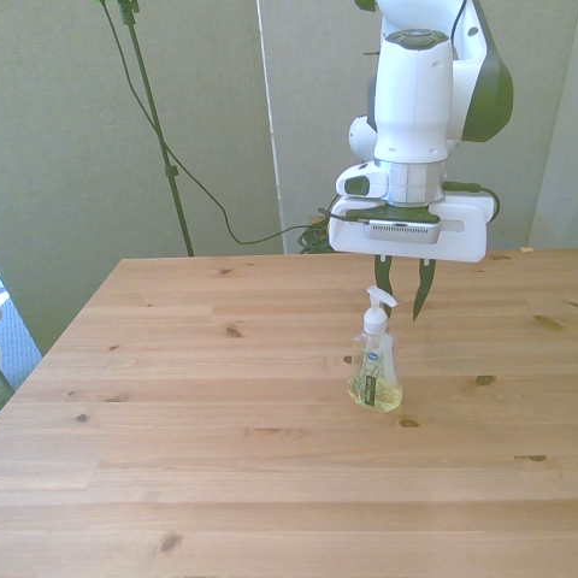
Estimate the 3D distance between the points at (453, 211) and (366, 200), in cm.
10.4
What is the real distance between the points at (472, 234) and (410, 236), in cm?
7.5
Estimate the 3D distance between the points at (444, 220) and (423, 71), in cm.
17.1
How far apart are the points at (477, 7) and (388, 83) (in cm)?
25.2
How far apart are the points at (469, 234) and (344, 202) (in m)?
0.155
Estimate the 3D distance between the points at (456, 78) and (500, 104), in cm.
6.0
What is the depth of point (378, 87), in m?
0.518
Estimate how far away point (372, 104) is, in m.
0.567
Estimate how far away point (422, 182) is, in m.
0.534
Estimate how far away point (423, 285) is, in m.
0.623
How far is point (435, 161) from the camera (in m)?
0.534
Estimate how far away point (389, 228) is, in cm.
59.2
